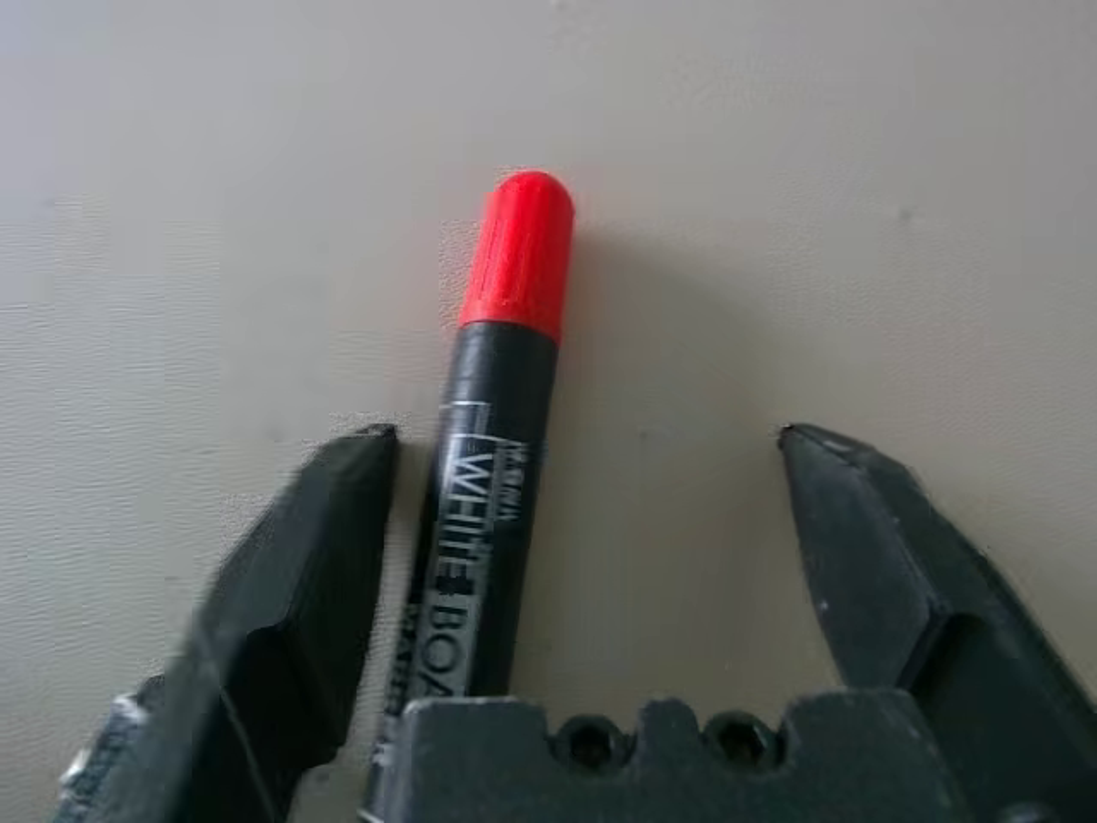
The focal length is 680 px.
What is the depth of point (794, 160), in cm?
14.3
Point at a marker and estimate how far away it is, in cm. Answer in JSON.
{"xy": [485, 438], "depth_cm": 11.2}
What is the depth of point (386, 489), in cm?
11.6
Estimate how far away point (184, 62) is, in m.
0.141
